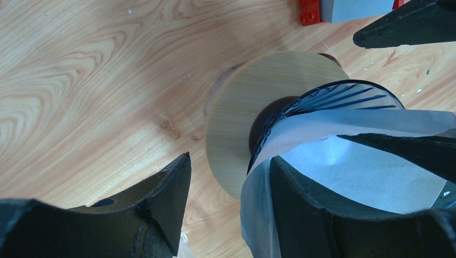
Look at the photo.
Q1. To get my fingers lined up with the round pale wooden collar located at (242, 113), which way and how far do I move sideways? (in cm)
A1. right 0.8 cm

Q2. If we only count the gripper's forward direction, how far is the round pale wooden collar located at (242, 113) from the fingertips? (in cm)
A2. 2.4 cm

